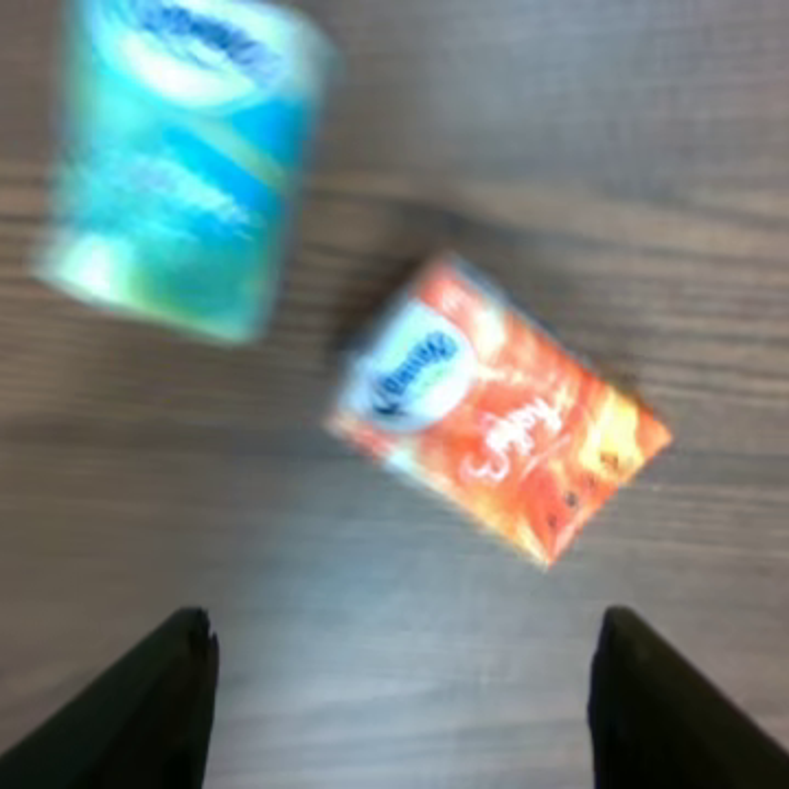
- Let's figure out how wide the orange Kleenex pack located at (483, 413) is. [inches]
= 1.9
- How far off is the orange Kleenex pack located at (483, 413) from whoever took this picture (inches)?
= 6.9
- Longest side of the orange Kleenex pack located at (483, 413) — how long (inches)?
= 2.9
